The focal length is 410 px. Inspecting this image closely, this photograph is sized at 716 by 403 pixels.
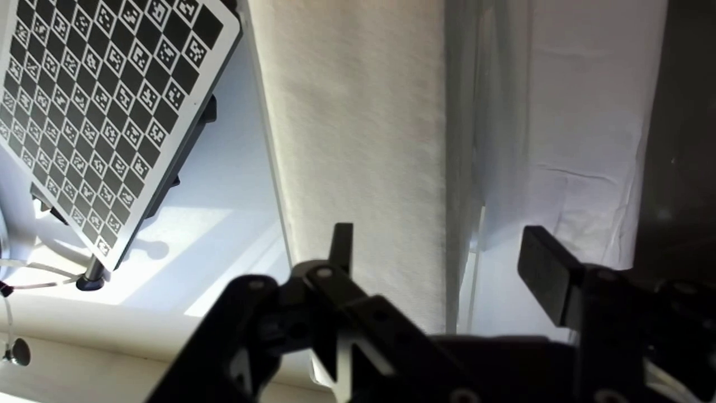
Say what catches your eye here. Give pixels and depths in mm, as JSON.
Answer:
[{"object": "checkered board", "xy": [112, 112], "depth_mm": 334}]

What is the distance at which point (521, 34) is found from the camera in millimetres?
296

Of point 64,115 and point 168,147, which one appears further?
point 64,115

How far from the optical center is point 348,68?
0.551 feet

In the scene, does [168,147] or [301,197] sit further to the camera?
[168,147]

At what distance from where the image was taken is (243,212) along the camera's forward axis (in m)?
0.45

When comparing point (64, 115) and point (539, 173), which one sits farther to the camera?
point (64, 115)

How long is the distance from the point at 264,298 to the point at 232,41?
21.4 cm

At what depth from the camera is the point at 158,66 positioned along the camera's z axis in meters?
0.30

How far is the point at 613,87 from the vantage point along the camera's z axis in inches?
11.51

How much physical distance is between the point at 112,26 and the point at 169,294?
365 millimetres

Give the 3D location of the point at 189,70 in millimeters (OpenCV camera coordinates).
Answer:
(-120, -93, 286)

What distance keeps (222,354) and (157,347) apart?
62.8cm

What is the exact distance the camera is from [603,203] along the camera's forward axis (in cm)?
33.0

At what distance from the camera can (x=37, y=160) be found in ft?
1.33

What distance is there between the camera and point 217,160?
0.42 metres

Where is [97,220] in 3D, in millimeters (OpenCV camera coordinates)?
(-251, 16, 392)

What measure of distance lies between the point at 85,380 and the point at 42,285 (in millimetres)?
164
